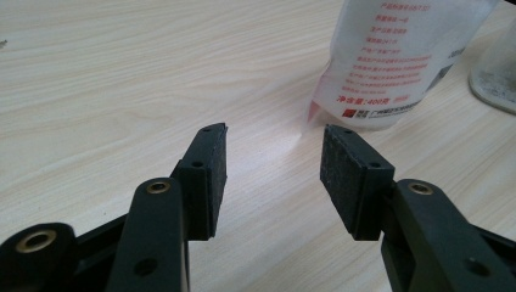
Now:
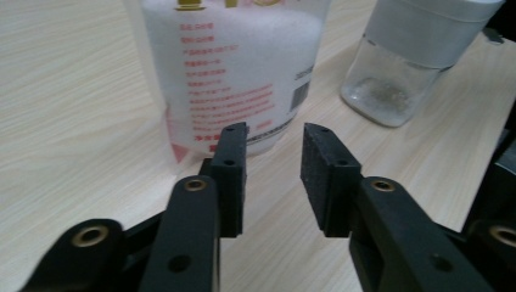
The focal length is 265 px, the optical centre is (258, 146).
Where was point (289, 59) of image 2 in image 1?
[458, 32]
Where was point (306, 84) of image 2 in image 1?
[450, 65]
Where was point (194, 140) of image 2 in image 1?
[335, 100]
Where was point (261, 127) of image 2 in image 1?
[397, 100]
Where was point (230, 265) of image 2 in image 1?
hidden
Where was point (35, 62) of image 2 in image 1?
[170, 17]
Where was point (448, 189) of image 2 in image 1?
out of view
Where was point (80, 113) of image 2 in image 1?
[211, 65]
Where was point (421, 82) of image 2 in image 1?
out of view
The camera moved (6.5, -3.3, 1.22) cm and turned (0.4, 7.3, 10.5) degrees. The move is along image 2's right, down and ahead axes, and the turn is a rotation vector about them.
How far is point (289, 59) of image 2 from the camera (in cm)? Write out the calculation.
Same point in image 1: (458, 32)
Lens distortion: small
Corrected for the turn = (458, 32) rotated by (-0.4, -7.3, -10.5) degrees = (388, 14)
Parallax in x = 388 - 289 = 99 px
Pixels from centre = 388 - 258 = 130 px
Depth = (focal length * move right - pixels from centre * move ahead) / parallax = (265 * 6.5 - 130 * 1.22) / 99 = (1722.5 - 158.6) / 99 = 1563.9 / 99 = 15.8 cm
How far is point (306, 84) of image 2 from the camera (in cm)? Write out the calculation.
Same point in image 1: (450, 65)
Lens distortion: small
Corrected for the turn = (450, 65) rotated by (-0.4, -7.3, -10.5) degrees = (387, 45)
Parallax in x = 387 - 306 = 81 px
Pixels from centre = 387 - 258 = 129 px
Depth = (focal length * move right - pixels from centre * move ahead) / parallax = (265 * 6.5 - 129 * 1.22) / 81 = (1722.5 - 157.38) / 81 = 1565.12 / 81 = 19.3 cm
